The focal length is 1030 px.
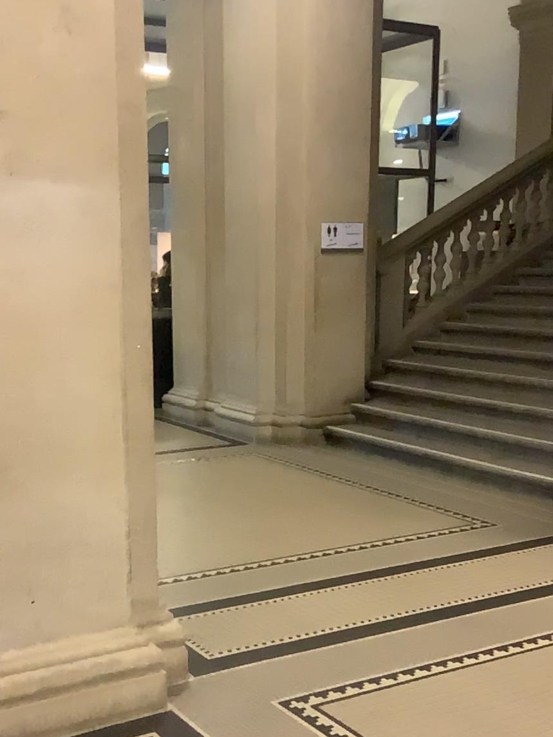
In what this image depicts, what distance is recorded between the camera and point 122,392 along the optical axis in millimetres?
3417

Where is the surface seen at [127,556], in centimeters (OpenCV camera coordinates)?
(-51, 65, 350)

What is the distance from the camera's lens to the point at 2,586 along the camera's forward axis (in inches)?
126

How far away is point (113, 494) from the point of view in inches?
133

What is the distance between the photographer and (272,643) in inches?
157

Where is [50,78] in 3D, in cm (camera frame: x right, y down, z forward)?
(-68, -87, 316)

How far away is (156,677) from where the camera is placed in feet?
11.4

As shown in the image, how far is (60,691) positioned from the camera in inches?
128

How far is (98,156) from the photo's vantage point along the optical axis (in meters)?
3.27

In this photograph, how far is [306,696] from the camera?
351 centimetres

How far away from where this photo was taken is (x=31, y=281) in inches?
125

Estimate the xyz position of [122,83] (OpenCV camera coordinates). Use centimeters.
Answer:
(-48, -89, 332)
